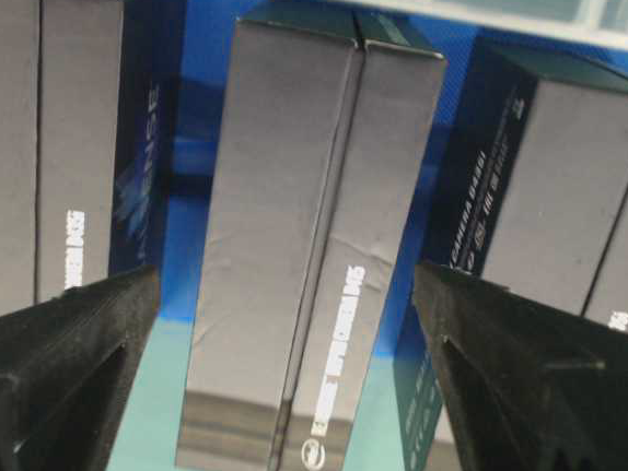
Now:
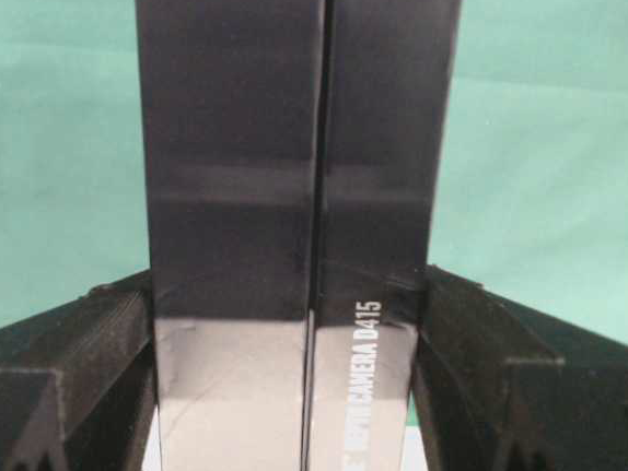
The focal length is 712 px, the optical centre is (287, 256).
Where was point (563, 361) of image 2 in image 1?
on the gripper
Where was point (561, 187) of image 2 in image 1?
out of view
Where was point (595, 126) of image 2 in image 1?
out of view
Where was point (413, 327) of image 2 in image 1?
moved
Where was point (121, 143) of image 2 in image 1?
out of view
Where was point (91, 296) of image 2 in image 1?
on the gripper
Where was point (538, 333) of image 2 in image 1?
on the gripper
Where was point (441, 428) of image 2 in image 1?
on the gripper
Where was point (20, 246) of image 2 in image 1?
out of view
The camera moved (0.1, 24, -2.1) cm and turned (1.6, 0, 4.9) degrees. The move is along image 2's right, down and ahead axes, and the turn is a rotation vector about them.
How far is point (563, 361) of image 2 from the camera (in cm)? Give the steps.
Match in image 1: it moves with the camera, so can't triangulate
Depth ≈ 9.4 cm
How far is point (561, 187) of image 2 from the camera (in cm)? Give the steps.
Match in image 1: out of view, so can't triangulate
Depth ≈ 42.6 cm
